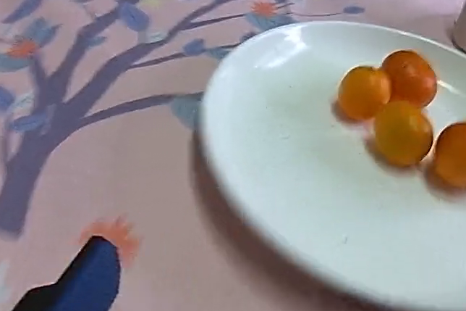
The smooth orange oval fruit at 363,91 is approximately 0.035 m in width.
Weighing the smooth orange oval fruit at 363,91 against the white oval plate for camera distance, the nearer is the white oval plate.
